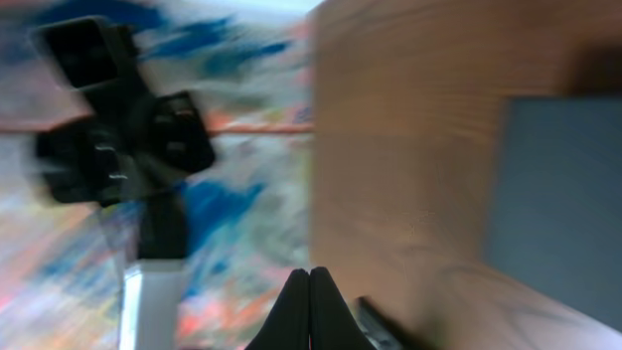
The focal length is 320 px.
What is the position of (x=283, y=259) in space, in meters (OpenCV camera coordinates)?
(-0.113, 0.346, 1.332)

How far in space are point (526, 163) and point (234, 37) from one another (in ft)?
3.429

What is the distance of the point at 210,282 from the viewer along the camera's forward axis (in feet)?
4.069

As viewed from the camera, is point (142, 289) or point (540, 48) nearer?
point (142, 289)

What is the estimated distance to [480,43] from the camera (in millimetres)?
442

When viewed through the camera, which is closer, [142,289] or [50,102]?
[142,289]

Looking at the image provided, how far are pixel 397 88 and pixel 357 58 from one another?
176 millimetres

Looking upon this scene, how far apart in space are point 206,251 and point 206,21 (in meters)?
0.819

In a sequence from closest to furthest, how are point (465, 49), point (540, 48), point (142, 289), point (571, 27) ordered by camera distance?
point (142, 289), point (571, 27), point (540, 48), point (465, 49)

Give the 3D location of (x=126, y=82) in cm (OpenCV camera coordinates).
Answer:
(-13.4, -6.8, 23.1)

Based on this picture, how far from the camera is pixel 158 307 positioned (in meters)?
0.334

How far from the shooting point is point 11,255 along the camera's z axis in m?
0.988

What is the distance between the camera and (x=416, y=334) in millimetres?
595

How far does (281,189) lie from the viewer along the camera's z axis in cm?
126.8

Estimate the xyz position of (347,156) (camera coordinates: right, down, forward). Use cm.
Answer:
(9.0, -4.6, 80.6)

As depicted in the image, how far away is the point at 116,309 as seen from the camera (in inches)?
44.57

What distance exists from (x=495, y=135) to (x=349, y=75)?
0.424 m

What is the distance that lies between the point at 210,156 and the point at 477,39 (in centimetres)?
40.4

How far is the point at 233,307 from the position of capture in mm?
1298

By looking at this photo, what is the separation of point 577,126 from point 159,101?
337 mm

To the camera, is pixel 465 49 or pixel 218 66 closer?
pixel 465 49

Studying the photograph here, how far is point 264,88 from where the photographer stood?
118.1 centimetres

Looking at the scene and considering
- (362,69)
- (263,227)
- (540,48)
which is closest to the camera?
(540,48)
